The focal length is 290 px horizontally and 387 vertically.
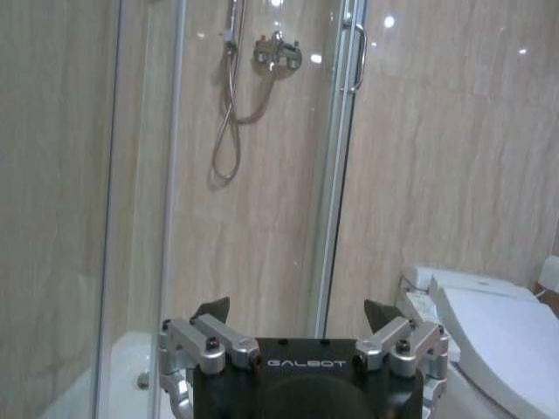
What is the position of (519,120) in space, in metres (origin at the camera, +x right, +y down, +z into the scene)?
(1.028, -0.295, 1.255)

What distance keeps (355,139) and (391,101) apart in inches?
8.15

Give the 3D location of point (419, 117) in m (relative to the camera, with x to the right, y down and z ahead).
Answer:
(0.585, -0.302, 1.241)

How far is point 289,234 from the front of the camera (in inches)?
48.92

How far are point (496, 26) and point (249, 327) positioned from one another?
1.451m

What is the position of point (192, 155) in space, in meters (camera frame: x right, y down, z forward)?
(-0.394, -0.173, 1.211)

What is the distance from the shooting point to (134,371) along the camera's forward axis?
1.102 meters

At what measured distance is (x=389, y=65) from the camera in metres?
1.227

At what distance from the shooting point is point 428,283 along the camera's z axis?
108.2 cm

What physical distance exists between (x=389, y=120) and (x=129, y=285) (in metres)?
1.241

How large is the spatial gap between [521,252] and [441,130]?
55.5 cm

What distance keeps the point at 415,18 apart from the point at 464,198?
0.625m

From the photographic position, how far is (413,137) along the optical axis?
48.98 inches

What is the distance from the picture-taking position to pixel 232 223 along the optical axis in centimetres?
123.1

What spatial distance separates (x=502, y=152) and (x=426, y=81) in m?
0.416

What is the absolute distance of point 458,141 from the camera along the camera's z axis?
1252 mm

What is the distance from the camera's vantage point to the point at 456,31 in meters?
1.228

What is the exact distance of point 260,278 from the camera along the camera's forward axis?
124.9 cm
